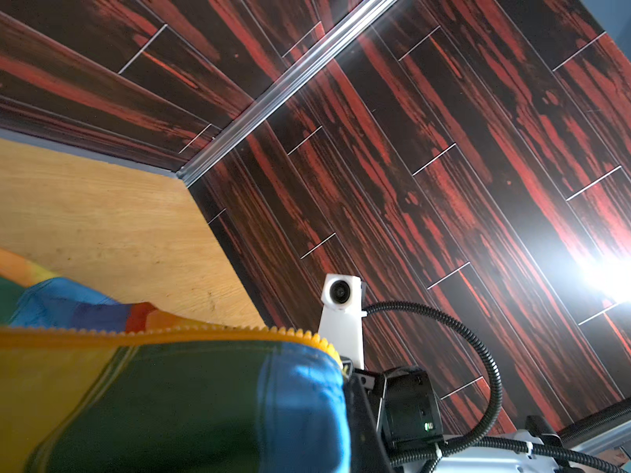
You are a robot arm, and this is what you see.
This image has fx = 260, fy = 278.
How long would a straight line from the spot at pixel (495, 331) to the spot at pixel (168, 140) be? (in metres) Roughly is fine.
About 0.84 m apart.
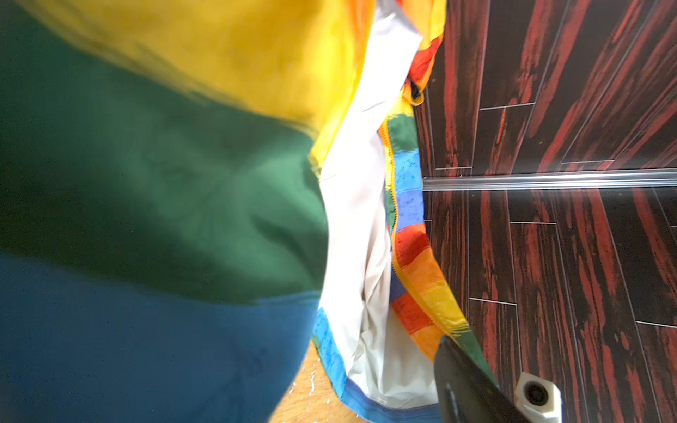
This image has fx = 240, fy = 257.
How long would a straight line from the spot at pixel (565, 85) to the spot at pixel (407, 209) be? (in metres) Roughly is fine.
About 0.43 m apart.
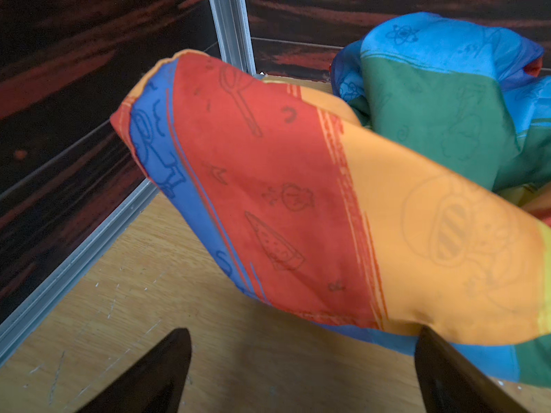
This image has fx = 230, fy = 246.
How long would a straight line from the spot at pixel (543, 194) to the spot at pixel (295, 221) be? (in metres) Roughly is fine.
About 0.13 m apart.
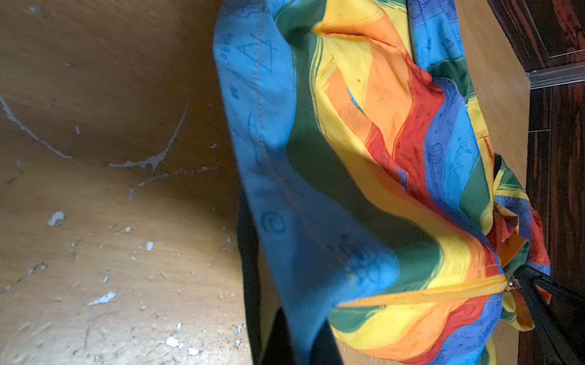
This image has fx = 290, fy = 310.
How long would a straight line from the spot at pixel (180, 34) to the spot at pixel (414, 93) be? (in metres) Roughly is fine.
About 0.22 m apart.
